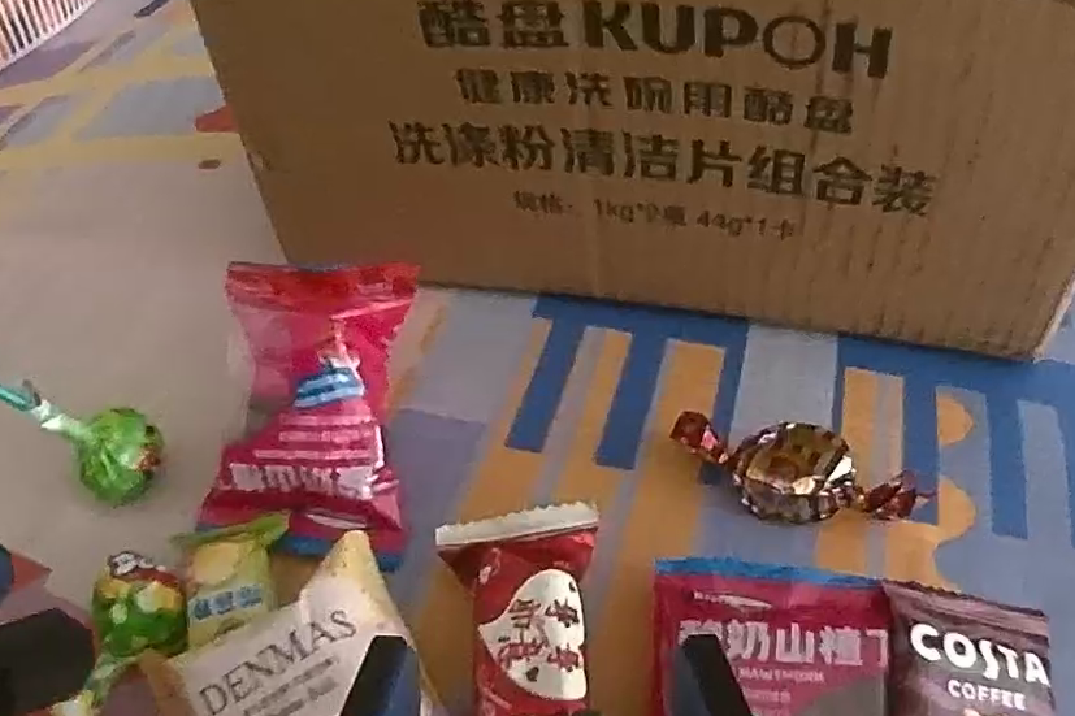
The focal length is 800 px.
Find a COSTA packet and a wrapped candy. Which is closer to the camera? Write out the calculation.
COSTA packet: pixel (974, 703), depth ≈ 12.9 cm
Wrapped candy: pixel (792, 463), depth ≈ 16.5 cm
Depths: 12.9 < 16.5
Closer to the camera: COSTA packet
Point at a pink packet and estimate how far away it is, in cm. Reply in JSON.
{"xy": [317, 404], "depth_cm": 17.4}
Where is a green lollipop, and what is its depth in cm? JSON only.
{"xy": [129, 606], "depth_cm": 15.4}
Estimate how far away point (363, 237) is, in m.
0.220
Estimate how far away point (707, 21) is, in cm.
14.1
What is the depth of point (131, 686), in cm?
15.9
